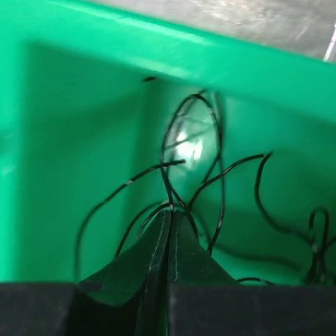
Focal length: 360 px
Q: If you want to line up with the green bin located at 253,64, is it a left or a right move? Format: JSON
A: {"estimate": "right"}
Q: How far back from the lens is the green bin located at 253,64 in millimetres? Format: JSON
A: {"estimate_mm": 66}
